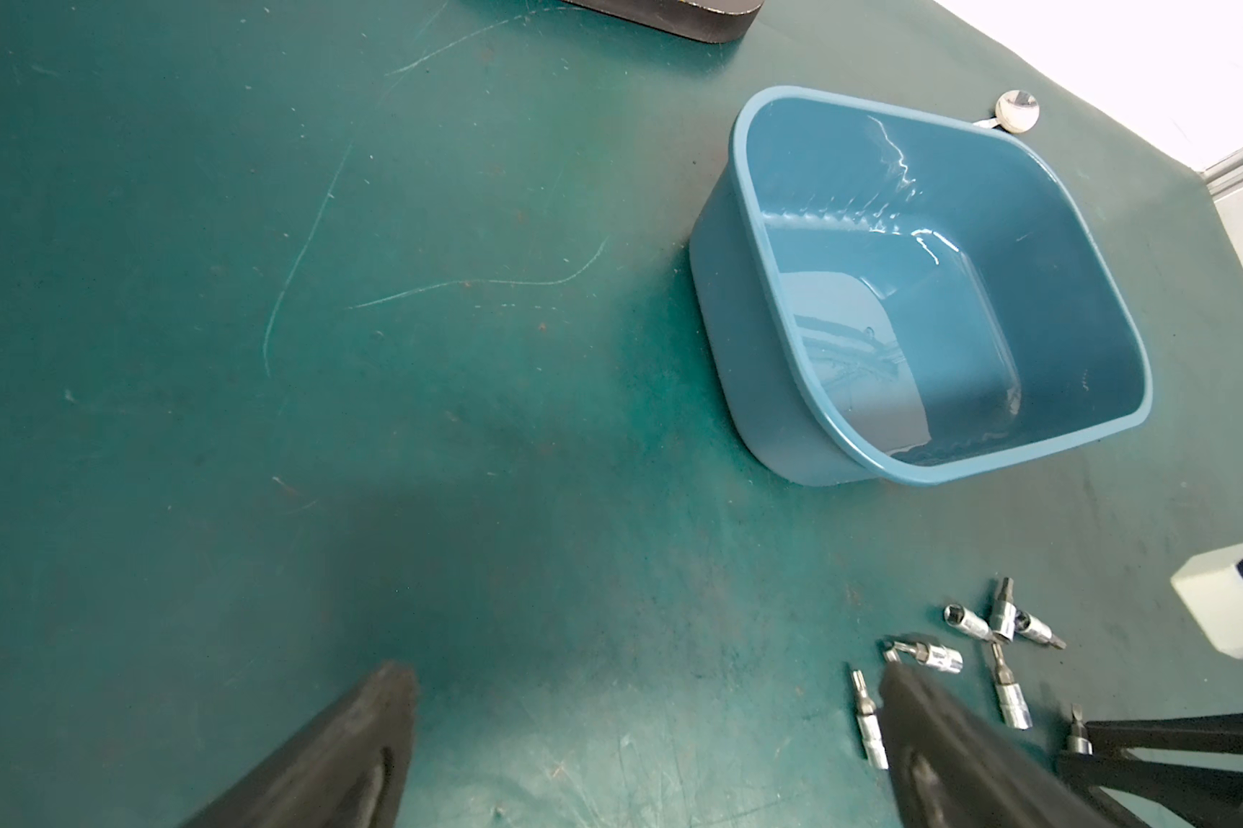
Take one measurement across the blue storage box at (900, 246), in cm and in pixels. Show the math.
Physical span ≈ 16.4 cm
Edge pixels: (861, 99), (962, 477)
Span in the image = sqrt((962 - 861)^2 + (477 - 99)^2) = 391 px
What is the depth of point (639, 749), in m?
0.164
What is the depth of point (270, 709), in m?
0.132
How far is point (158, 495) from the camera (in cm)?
13.6
